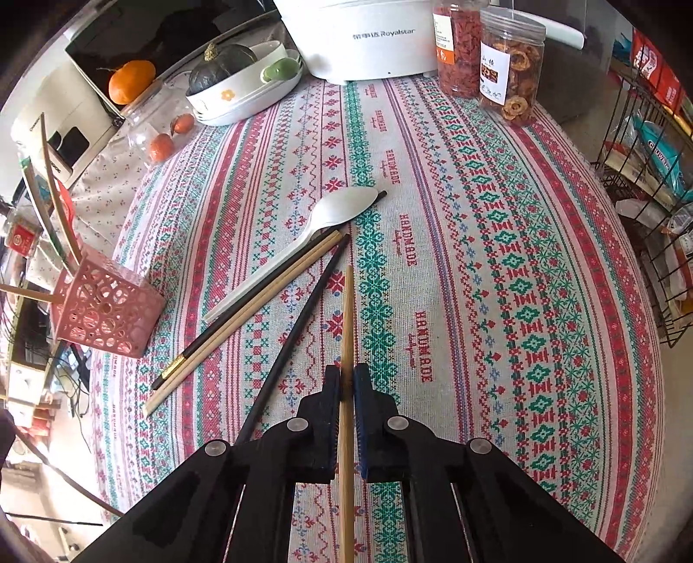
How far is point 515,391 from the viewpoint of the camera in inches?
4.75

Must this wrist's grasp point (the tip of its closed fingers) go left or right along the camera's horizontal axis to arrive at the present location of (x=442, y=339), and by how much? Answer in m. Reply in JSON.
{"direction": "right", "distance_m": 0.051}

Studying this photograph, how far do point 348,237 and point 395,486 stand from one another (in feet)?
0.514

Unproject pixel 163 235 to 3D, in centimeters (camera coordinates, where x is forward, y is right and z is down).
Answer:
(23.5, -20.4, -7.6)

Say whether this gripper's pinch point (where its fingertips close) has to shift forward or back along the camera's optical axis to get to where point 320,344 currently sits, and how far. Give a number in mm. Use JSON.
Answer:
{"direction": "forward", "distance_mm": 29}

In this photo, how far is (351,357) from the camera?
0.422 feet

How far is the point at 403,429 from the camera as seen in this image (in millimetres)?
71

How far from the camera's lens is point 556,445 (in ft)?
0.330

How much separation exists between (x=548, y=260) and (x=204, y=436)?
265mm

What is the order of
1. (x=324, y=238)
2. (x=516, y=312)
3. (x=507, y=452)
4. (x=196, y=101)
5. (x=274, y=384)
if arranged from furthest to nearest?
(x=196, y=101)
(x=324, y=238)
(x=274, y=384)
(x=516, y=312)
(x=507, y=452)

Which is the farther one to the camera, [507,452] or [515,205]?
[515,205]

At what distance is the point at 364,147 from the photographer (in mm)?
204

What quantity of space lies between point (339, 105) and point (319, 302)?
0.748 feet

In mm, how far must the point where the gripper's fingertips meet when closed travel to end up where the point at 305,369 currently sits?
37

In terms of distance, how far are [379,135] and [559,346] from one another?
219 millimetres

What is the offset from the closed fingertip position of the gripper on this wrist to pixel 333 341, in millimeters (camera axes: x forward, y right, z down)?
(28, -10, -15)

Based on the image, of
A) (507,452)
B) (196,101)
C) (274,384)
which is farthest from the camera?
(196,101)

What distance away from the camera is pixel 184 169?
27.2 centimetres

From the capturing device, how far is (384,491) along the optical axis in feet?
0.394

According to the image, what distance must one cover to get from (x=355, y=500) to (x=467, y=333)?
114mm

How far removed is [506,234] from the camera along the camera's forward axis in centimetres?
15.0

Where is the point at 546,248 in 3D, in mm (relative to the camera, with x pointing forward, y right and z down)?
(139, 132, -37)

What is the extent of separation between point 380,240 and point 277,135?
0.187 meters

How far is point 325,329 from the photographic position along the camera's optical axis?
0.160m

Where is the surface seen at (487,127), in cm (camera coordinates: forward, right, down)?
(18.2, 12.9, -16.3)

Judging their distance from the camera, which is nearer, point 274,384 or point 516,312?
point 516,312
